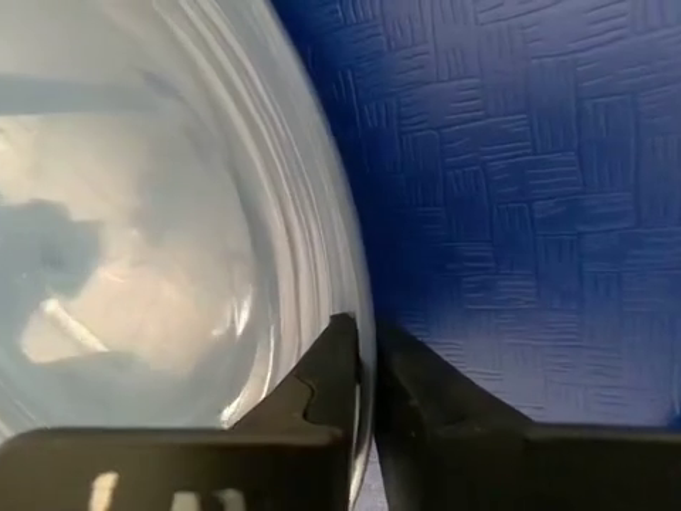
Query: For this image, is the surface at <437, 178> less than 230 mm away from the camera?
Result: yes
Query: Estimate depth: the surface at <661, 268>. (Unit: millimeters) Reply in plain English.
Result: Around 88 mm.
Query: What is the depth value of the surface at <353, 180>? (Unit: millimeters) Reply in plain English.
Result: 107 mm from the camera.
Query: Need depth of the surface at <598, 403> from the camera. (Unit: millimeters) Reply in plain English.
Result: About 101 mm.
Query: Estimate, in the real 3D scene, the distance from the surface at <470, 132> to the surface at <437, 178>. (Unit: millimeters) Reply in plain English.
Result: Best guess: 11 mm.
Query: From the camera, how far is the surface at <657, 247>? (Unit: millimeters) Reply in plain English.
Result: Maybe 88 mm.
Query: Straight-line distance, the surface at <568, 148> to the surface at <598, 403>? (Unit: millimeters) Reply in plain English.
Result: They're about 54 mm apart.
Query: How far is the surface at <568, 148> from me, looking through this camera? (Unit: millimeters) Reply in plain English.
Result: Roughly 88 mm.
